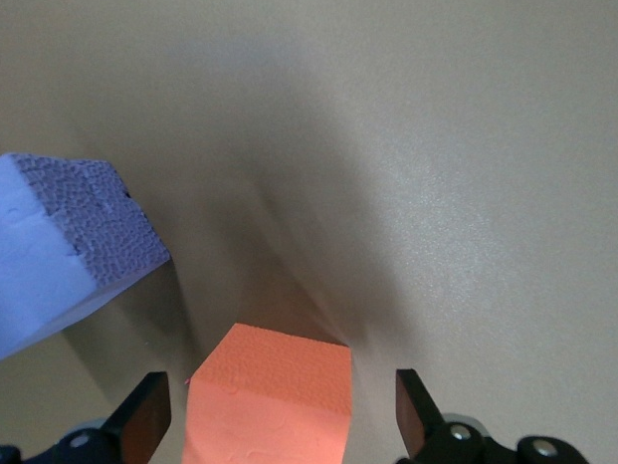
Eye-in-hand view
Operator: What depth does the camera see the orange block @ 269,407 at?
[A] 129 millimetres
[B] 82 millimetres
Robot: [A] 129 millimetres
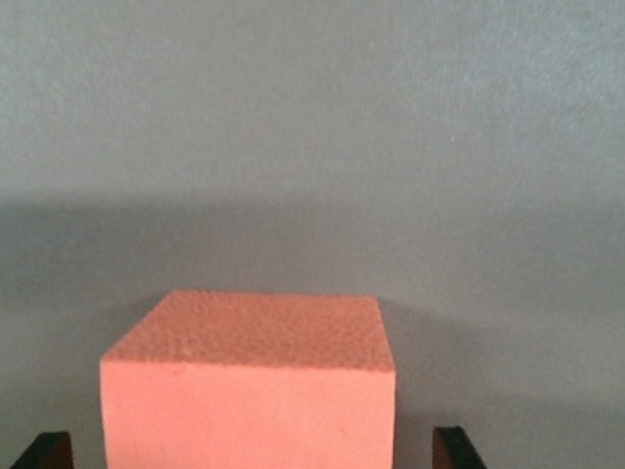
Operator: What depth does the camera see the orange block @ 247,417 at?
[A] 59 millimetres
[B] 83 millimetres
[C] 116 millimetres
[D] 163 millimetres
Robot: [C] 116 millimetres
